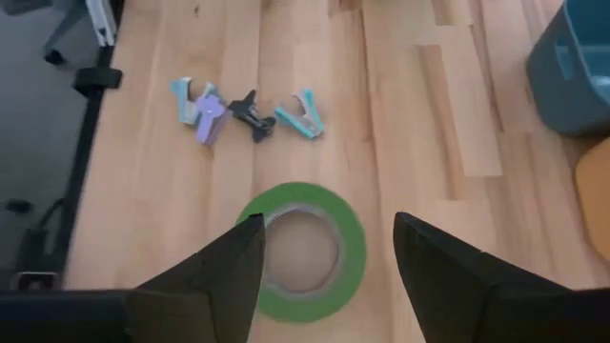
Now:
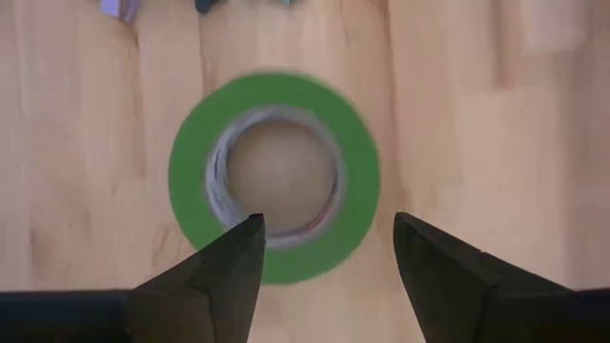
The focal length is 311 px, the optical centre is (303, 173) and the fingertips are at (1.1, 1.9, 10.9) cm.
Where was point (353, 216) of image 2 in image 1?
[346, 274]
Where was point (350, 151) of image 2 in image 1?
[346, 234]
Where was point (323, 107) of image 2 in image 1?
[331, 208]
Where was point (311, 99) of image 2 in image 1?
[324, 203]
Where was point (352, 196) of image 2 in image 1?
[347, 263]
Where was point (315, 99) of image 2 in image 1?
[326, 203]
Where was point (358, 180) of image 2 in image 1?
[350, 251]
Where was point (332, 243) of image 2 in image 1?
[333, 293]
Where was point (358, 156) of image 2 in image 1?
[351, 237]
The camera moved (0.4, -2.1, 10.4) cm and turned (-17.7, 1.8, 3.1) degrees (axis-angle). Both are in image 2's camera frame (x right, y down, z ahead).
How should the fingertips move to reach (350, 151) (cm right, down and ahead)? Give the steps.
In image 1: (346, 234)
Lens distortion: small
With the camera's turn undone = (346, 234) rotated by (17.7, -1.8, -3.1) degrees = (336, 135)
Shift in y = 135 - 151 = -16 px
Pixels from centre = 135 - 173 = -38 px
Depth = (focal length · move down - pixels from centre · move ahead) / shift = (311 · (-2.1) - (-38) · 10.4) / (-16) = (-653.1 - (-395.2)) / (-16) = -257.9 / (-16) = 16.1 cm
Right of the camera = (x - centre x) · depth / focal length = (350 - 303) · 16.1 / 311 = 2.4 cm
Down from the camera = (y - centre y) · depth / focal length = (151 - 173) · 16.1 / 311 = -1.1 cm
From the fingertips = (right, down, depth) - fingertips = (2.4, -1.1, 16.1) - (1.1, 1.9, 10.9) = (1.3, -3.0, 5.2) cm
Between the fingers? no
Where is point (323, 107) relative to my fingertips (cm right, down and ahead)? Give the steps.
In image 1: (331, 208)
Lens distortion: small
With the camera's turn undone = (331, 208) rotated by (17.7, -1.8, -3.1) degrees = (321, 110)
Shift in y = 110 - 107 = 3 px, too small to triangulate
Estimated depth ≈ 16.8 cm
Right of the camera = (x - centre x) · depth / focal length = (323 - 303) · 16.8 / 311 = 1.1 cm
Down from the camera = (y - centre y) · depth / focal length = (107 - 173) · 16.8 / 311 = -3.6 cm
From the fingertips = (right, down, depth) - fingertips = (1.1, -3.6, 16.8) - (1.1, 1.9, 10.9) = (0.0, -5.5, 5.9) cm
Between the fingers? no
